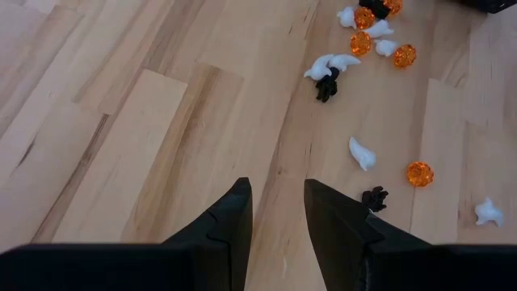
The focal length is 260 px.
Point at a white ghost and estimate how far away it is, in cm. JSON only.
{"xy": [363, 154], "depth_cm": 23.6}
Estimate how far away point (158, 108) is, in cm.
22.6
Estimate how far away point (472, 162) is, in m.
0.26
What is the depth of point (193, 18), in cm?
25.5
